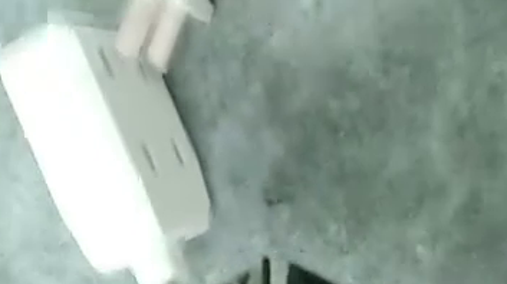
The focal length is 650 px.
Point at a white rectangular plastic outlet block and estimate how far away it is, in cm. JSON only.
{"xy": [95, 112], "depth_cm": 13.8}
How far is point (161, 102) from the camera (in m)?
0.157
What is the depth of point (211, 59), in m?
0.158
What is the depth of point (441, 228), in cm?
14.1
